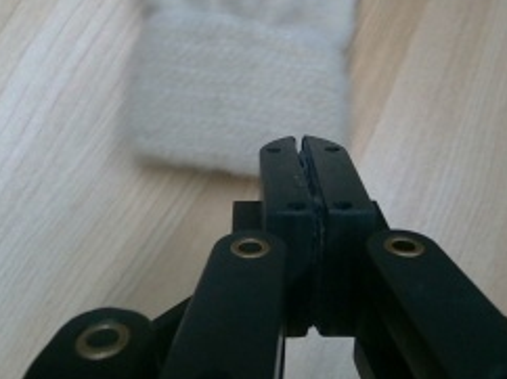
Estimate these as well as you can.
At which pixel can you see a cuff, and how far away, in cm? [239, 91], 16.7 centimetres
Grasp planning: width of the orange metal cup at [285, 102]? not in this picture
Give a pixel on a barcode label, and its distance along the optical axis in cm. barcode label not found
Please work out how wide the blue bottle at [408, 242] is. no blue bottle in view
